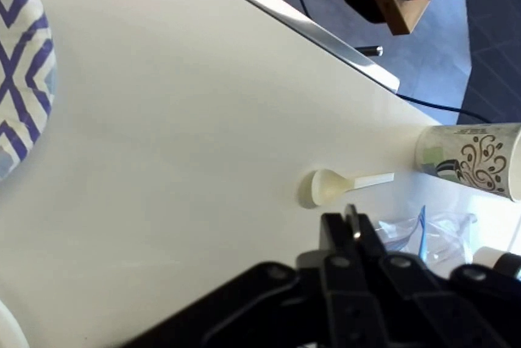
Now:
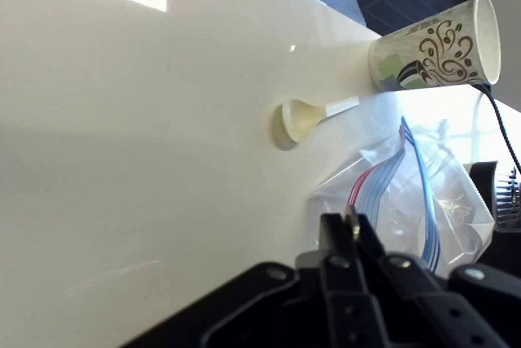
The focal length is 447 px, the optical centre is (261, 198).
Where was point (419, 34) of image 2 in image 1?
[465, 138]
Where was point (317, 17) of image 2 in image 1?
[376, 101]
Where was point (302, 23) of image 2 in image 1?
[359, 105]
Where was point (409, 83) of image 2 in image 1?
[445, 176]
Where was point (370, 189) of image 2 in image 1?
hidden
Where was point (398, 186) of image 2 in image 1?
hidden
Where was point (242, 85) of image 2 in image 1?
[285, 150]
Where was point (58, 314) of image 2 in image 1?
[89, 293]
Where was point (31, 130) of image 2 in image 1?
[110, 162]
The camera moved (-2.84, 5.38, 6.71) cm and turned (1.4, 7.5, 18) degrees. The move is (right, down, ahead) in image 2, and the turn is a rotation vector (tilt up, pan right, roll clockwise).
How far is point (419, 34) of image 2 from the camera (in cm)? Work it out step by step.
Same point in image 1: (465, 138)
Lens distortion: small
Without the rotation = (465, 138) rotated by (-1.4, -7.5, -18) degrees = (373, 103)
Parallax in y = 103 - 34 = 69 px
Pixels from centre = 103 - 198 = -95 px
Depth = (focal length × move down - pixels from centre × move ahead) / parallax = (447 × 5.38 - (-95) × 6.71) / 69 = (2404.86 - (-637.45)) / 69 = 3042.31 / 69 = 44.1 cm
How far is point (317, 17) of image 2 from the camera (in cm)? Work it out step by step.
Same point in image 1: (376, 101)
Lens distortion: small
Without the rotation = (376, 101) rotated by (-1.4, -7.5, -18) degrees = (283, 93)
Parallax in y = 93 - 17 = 76 px
Pixels from centre = 93 - 198 = -105 px
Depth = (focal length × move down - pixels from centre × move ahead) / parallax = (447 × 5.38 - (-105) × 6.71) / 76 = (2404.86 - (-704.55)) / 76 = 3109.41 / 76 = 40.9 cm
